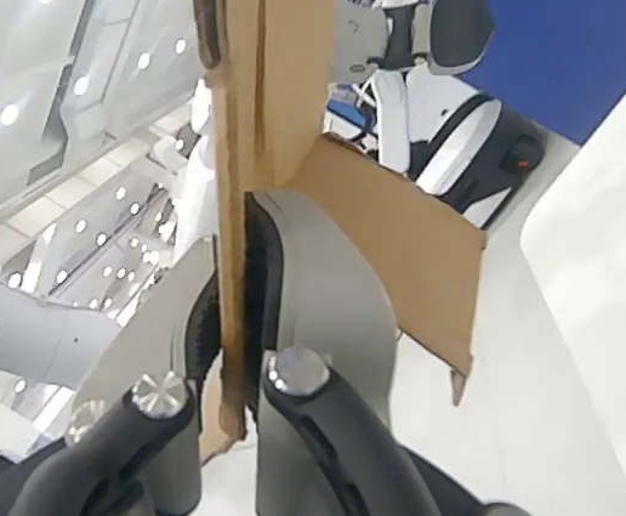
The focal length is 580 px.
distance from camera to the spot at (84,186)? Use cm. 616.1 cm.
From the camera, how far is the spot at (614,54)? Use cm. 134.1 cm.
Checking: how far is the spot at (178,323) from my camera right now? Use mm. 101 mm.
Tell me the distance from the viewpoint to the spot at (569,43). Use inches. 52.8 in.
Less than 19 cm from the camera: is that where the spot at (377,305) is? Yes.
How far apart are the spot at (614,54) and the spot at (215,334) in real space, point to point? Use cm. 147.6 cm.
